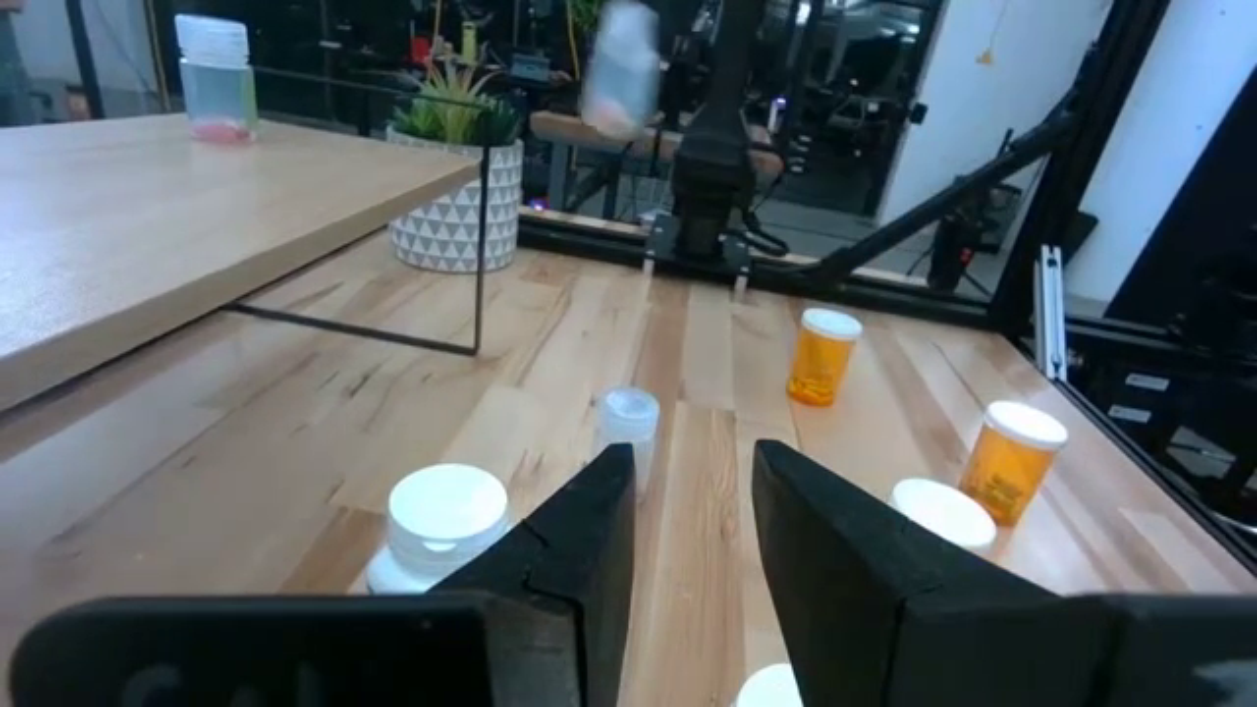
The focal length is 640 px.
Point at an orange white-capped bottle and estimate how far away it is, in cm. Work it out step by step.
Location: (831, 330)
Opposite edges: (815, 405), (834, 311)
Span in the image = √((834 − 815)² + (405 − 311)²) = 96 px
Actual span ≈ 7.5 cm
Depth = focal length × actual span ÷ span in the image = 640 × 7.5 ÷ 96 = 50.0 cm
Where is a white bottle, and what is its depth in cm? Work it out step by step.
Location: (621, 81)
Opposite edges: (590, 65), (658, 74)
Span in the image = √((658 − 590)² + (74 − 65)²) = 69 px
Actual span ≈ 3.6 cm
Depth = focal length × actual span ÷ span in the image = 640 × 3.6 ÷ 69 = 33.4 cm
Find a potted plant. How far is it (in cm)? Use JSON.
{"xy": [442, 126], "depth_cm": 60.5}
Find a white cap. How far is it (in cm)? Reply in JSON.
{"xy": [945, 511], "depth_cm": 27.9}
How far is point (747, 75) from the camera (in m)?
0.647
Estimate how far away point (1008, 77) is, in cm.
350.5
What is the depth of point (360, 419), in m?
0.394
